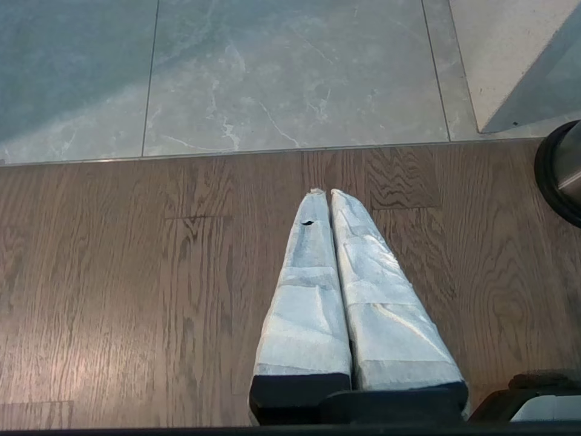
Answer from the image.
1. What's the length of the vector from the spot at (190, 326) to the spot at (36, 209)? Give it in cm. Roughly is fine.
The real-world distance between the spot at (190, 326) and the spot at (36, 209) is approximately 39 cm.
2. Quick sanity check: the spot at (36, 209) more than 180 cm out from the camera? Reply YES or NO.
NO.
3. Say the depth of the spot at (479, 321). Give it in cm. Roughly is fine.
The spot at (479, 321) lies at roughly 67 cm from the camera.
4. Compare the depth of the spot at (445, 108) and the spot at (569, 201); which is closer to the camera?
Looking at the spot at (445, 108) and the spot at (569, 201), the camera sits closer to the spot at (569, 201).
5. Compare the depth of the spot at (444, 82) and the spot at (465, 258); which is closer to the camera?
Looking at the spot at (444, 82) and the spot at (465, 258), what sits nearer the lens is the spot at (465, 258).
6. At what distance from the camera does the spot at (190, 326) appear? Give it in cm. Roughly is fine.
The range from the camera to the spot at (190, 326) is 68 cm.
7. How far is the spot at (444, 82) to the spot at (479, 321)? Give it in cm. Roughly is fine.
The estimated distance from the spot at (479, 321) to the spot at (444, 82) is 50 cm.
